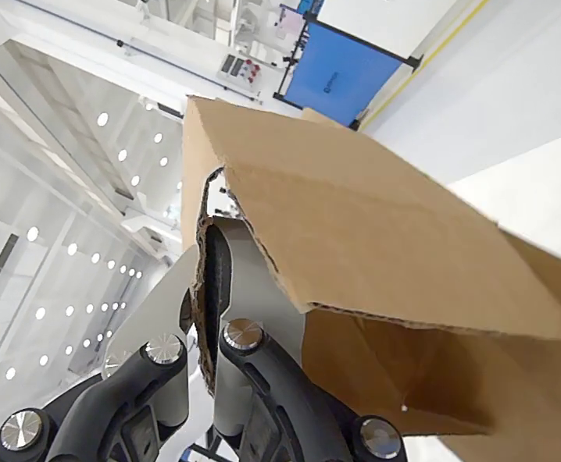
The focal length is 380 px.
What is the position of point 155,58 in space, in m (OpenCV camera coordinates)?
(-1.006, -1.359, 2.830)

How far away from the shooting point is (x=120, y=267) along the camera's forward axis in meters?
6.223

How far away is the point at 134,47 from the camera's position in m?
2.742

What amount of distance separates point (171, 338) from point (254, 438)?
0.030 metres

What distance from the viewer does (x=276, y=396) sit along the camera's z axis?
2.97 inches

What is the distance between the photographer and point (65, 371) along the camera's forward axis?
5.724 meters

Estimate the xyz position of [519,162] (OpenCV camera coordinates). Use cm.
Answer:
(30.2, -8.6, 52.0)

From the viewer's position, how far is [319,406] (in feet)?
0.244

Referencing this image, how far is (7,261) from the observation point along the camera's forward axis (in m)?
4.113

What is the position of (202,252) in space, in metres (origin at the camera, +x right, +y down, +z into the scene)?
(-0.026, 0.007, 0.113)

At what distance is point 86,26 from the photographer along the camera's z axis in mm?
2522

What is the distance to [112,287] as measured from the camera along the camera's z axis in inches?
241.43

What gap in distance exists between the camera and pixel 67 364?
5728 millimetres
